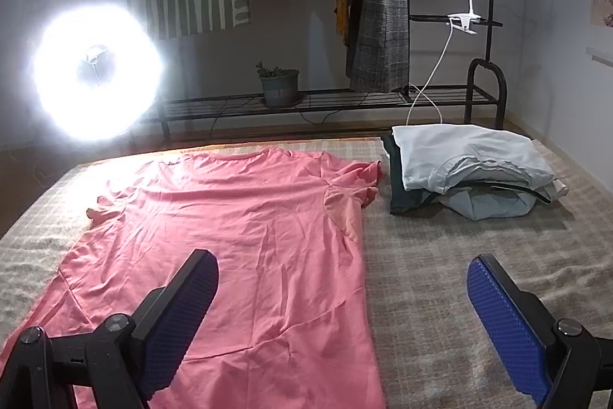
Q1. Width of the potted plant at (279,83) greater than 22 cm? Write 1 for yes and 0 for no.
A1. 0

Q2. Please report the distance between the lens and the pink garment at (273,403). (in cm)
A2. Looks like 23.6 cm.

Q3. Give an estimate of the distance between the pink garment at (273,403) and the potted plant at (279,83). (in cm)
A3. It's about 110.3 cm.

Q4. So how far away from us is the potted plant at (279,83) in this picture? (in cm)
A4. 121.4 cm.

